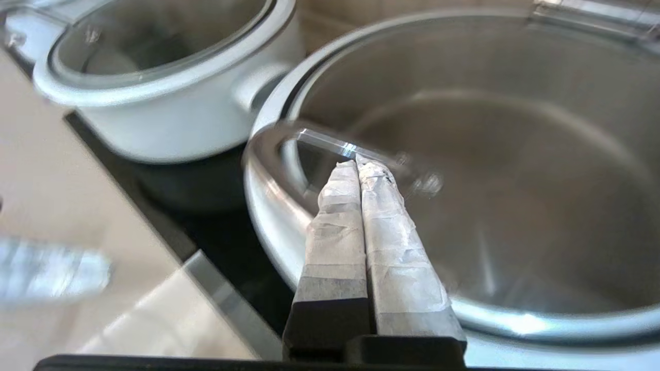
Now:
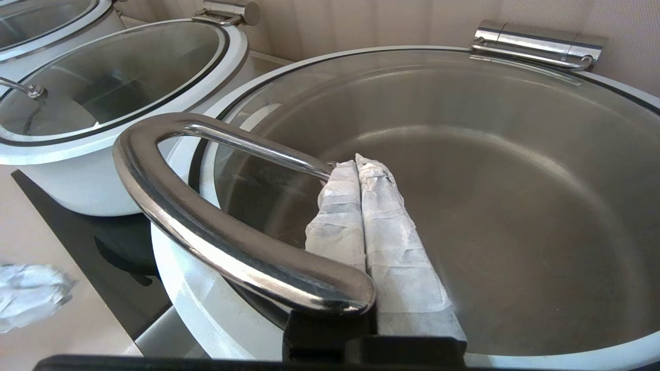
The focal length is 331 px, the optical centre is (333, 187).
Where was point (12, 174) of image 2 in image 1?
[63, 117]
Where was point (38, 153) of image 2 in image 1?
[96, 96]
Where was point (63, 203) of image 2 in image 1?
[114, 146]
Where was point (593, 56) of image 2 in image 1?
out of view
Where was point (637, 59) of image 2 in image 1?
out of view
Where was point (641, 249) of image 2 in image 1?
out of view
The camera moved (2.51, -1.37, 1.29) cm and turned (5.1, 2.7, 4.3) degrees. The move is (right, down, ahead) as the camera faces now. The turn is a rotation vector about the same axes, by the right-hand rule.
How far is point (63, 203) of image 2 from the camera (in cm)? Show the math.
In image 1: (114, 146)
Lens distortion: small
Corrected for the turn = (114, 146) rotated by (-5.1, -2.7, -4.3) degrees = (91, 192)
Parallax in x = 91 − 63 = 28 px
Pixels from centre = 91 − 333 = -242 px
Depth = (focal length × move right − pixels from centre × move ahead) / parallax = (331 × 2.51 − (-242) × 1.29) / 28 = (830.81 − (-312.18)) / 28 = 1142.99 / 28 = 40.8 cm
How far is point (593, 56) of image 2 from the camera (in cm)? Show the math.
In image 1: out of view, so can't triangulate
Depth by eye ≈ 27.6 cm
